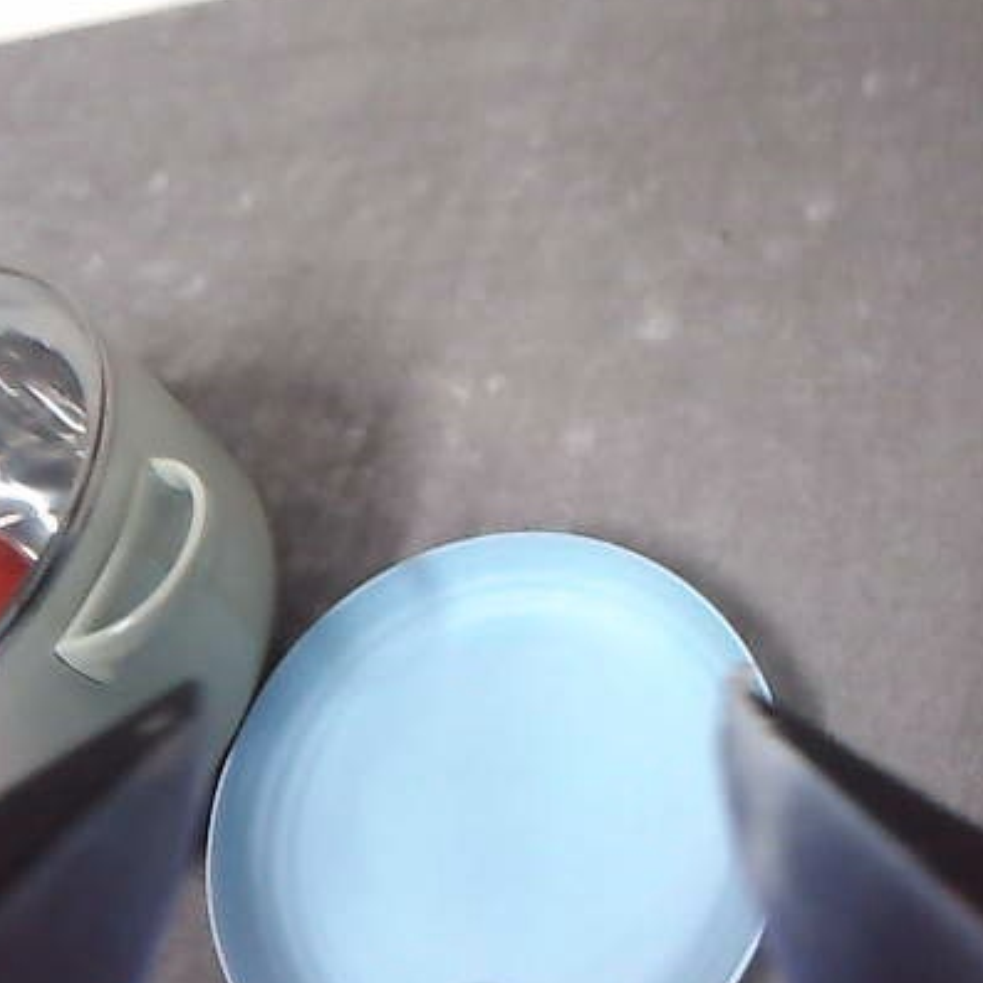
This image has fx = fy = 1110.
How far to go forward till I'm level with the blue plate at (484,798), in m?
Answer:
0.211m.
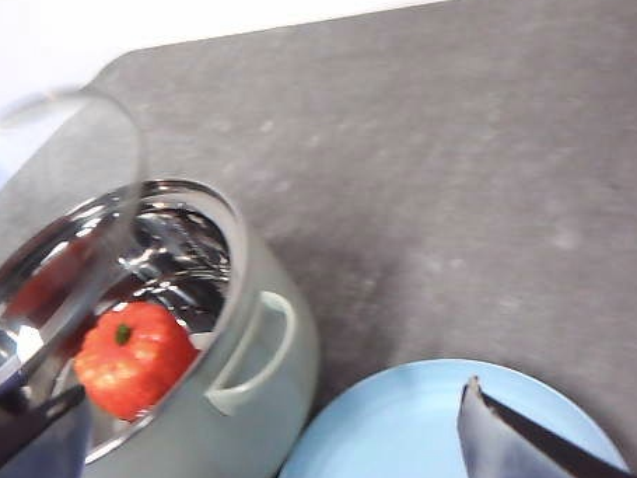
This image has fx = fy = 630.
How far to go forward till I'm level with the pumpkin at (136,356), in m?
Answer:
0.245m.
